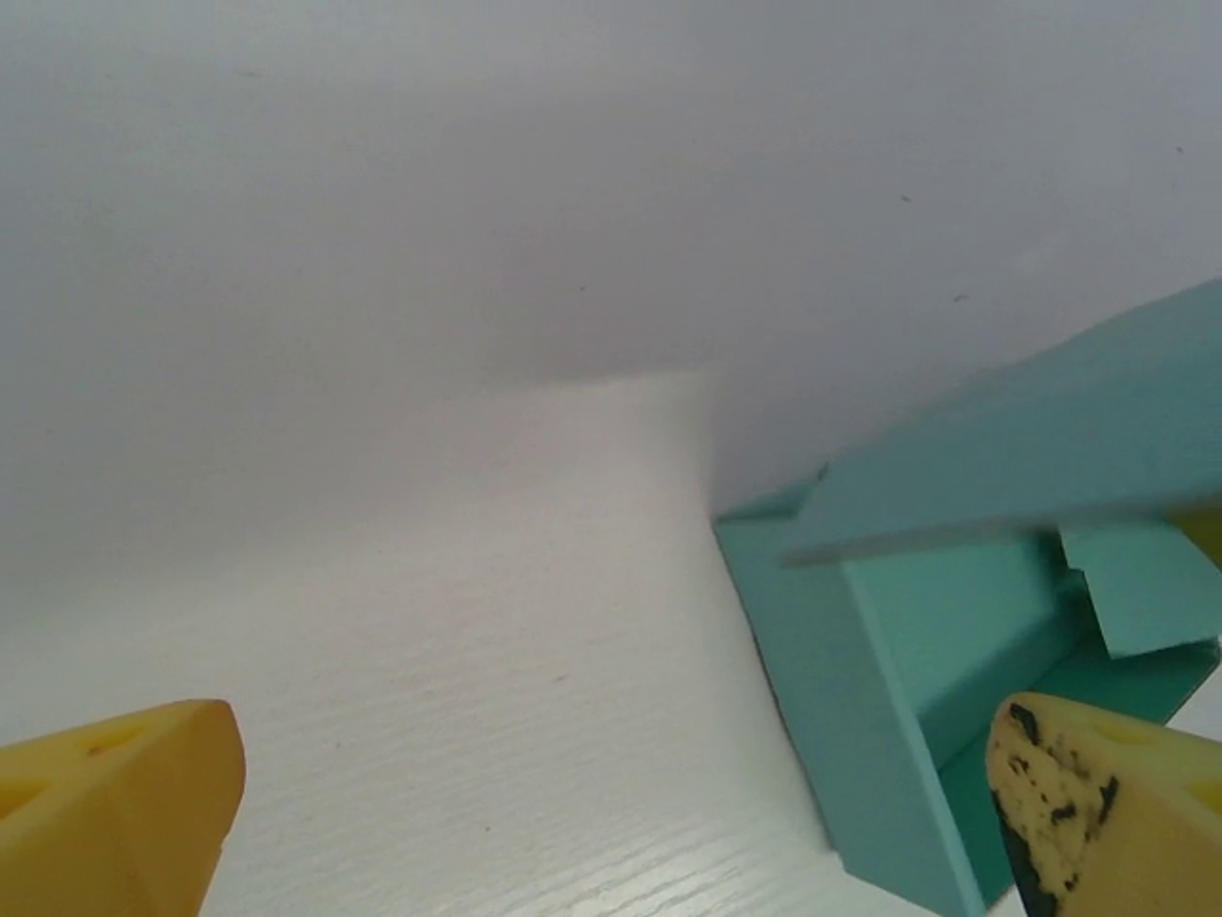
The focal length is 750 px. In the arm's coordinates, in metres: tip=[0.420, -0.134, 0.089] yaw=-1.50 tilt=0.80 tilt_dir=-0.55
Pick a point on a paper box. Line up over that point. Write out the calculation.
Paper box: at (990, 553)
Spot straight below the gripper: (436, 674)
Offset right in the picture ≈ 0.183 m
Offset up in the picture ≈ 0.029 m
Picture right, in the arm's axes = (cos(yaw), sin(yaw)) = (cos(-1.50), sin(-1.50)) = (0.071, -0.997)
Picture up, in the arm's axes = (-sin(yaw), cos(yaw)) = (0.997, 0.071)
Move = offset right * picture right + offset up * picture up = 0.183 * (0.071, -0.997) + 0.029 * (0.997, 0.071) = (0.042, -0.180) m
New position = tip + move = (0.420, -0.134) + (0.042, -0.180) = (0.462, -0.314) m
Length of the move = sqrt(0.042^2 + (-0.180)^2) = 0.185 m
Lined up before moving (within 0.02 m)? 0.185 >= 0.02, so no
